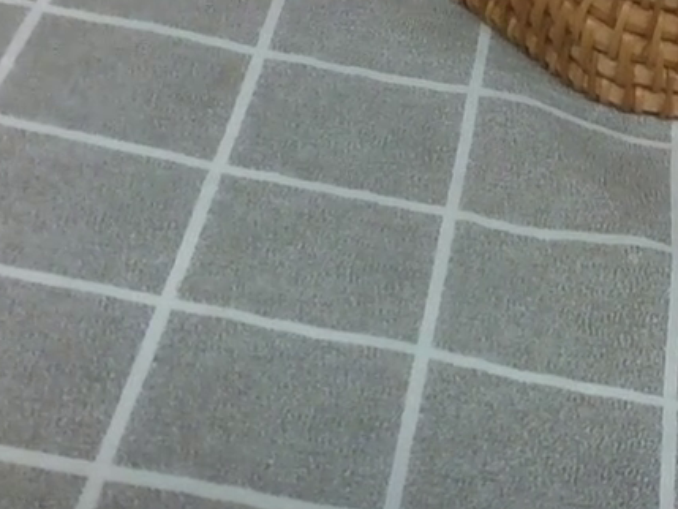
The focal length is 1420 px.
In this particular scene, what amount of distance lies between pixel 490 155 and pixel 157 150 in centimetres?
7.1

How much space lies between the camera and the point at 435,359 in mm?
266

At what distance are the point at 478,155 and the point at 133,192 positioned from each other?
7.4 centimetres

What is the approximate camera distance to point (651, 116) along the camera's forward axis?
12.89 inches

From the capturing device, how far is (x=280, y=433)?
250mm

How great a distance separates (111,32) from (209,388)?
0.104 meters

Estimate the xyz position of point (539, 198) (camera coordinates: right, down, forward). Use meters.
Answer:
(0.043, -0.012, 0.302)

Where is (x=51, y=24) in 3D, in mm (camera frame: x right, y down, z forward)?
(-62, -50, 325)

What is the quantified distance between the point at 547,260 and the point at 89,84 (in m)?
0.104

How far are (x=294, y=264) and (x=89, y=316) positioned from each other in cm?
4.0

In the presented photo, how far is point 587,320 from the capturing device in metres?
0.278

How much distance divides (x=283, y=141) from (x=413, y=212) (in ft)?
0.108

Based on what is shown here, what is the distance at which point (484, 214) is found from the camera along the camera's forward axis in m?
0.297

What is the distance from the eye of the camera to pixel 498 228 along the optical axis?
294mm

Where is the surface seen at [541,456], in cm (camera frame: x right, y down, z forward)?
(3.6, 3.6, 25.2)

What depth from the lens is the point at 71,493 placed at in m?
0.237

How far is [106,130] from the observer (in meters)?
0.302

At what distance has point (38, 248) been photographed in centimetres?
27.6
